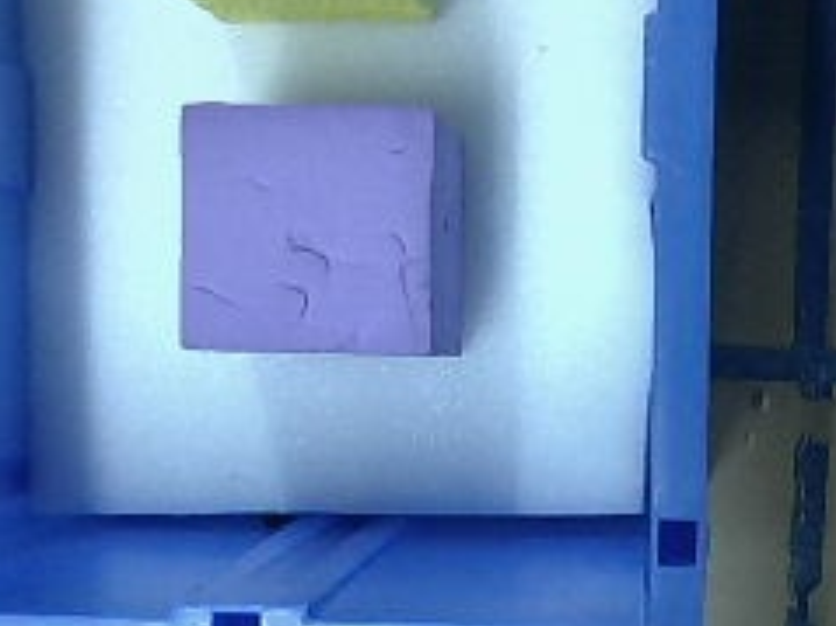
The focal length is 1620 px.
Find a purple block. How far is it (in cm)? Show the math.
Location: (320, 211)
Edges: (321, 106), (321, 351)
Apparent size = 351 − 106 = 245 px
Actual size ≈ 5.8 cm
Depth = focal length × actual size / apparent size = 1620 × 5.8 / 245 = 38.4 cm
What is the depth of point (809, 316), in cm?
47.5
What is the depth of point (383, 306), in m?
0.39
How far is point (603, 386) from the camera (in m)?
0.45
